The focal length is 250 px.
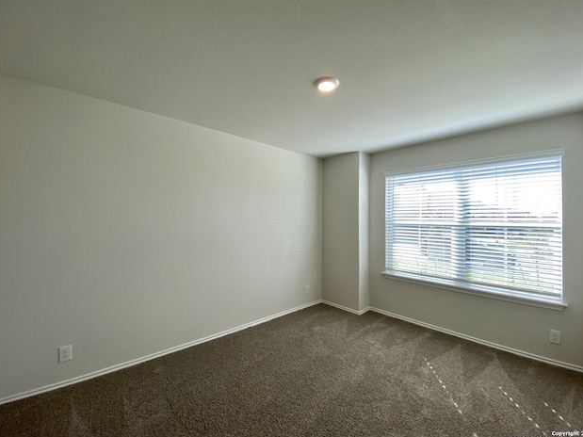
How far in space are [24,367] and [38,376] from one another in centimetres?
12

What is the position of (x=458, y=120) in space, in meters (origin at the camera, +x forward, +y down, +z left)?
(2.53, -0.99, -1.68)

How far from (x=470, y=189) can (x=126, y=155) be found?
3.68 m

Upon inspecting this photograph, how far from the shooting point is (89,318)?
2.20 metres

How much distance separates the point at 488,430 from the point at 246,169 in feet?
10.5

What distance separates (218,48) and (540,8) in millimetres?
1662

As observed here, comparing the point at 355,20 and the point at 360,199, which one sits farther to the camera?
the point at 360,199

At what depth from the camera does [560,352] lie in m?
2.37

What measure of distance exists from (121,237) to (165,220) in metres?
0.41

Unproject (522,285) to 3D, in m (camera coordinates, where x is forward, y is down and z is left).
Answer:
(2.60, 0.70, -2.39)

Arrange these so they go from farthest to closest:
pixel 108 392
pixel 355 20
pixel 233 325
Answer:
pixel 233 325 → pixel 108 392 → pixel 355 20

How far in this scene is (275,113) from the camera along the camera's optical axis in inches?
96.2

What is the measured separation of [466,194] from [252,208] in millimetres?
2609

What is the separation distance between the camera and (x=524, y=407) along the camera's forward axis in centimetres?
185

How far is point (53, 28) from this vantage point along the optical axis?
1.40 m

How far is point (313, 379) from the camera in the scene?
7.22 ft

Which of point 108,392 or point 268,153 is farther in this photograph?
point 268,153

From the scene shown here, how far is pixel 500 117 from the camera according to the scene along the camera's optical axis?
2.45 metres

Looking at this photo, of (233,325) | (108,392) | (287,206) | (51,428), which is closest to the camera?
(51,428)

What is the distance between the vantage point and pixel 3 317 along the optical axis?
6.19ft

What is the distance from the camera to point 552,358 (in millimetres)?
2406

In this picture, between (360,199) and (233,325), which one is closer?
(233,325)

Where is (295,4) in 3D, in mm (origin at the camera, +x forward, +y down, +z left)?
(1206, -1020, -20)
